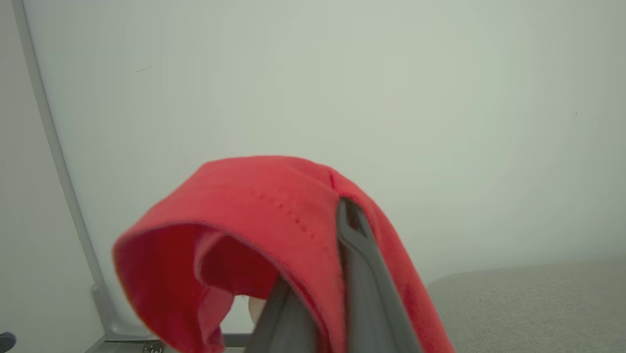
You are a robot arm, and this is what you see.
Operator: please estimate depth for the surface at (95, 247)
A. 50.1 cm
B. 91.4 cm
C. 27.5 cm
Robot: B
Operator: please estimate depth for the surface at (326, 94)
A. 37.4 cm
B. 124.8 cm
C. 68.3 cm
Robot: C
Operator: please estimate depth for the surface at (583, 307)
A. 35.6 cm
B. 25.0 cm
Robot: A
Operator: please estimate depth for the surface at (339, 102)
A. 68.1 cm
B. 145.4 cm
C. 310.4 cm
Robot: A
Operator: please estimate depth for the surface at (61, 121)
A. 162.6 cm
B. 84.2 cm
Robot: B
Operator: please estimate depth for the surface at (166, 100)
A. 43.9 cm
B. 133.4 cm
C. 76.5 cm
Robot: C
